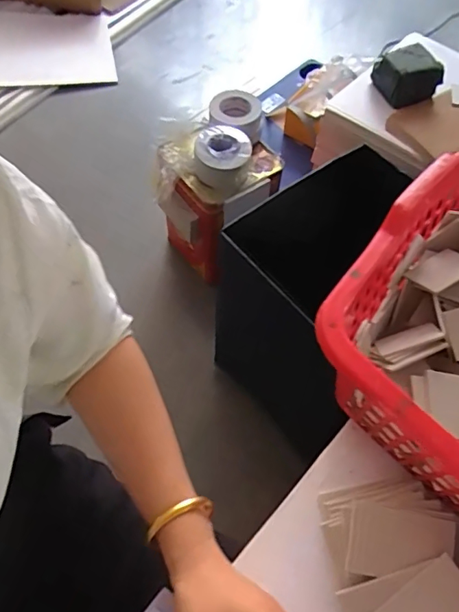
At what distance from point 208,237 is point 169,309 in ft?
1.613

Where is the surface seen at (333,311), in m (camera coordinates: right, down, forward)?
(0.075, 0.004, 0.366)

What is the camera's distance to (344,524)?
423 millimetres

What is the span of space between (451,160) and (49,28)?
77.09 inches

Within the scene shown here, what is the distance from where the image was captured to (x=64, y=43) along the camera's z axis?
1.895m

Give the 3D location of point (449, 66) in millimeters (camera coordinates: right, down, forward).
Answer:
(624, -680, 1419)

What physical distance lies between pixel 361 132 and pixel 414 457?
999 mm

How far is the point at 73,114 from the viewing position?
1894 mm

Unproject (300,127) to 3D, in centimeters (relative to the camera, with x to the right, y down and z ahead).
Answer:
(21.0, -52.8, 147.8)

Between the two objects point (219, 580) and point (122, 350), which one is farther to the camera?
point (122, 350)

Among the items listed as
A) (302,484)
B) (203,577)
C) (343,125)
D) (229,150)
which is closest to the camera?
(203,577)

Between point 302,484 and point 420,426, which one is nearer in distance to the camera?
point 420,426

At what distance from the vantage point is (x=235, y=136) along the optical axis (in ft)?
3.886

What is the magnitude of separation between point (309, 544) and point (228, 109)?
41.62 inches

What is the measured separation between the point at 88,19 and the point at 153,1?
0.383 m

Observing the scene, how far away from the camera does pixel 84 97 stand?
6.198 ft

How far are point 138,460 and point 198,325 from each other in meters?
1.241

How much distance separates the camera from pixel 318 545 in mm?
426

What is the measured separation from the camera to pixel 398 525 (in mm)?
419

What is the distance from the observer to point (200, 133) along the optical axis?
115.5 cm

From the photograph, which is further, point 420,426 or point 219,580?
point 219,580

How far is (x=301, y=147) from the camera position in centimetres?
155.0

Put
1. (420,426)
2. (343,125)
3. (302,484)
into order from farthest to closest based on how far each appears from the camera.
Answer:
(343,125)
(302,484)
(420,426)
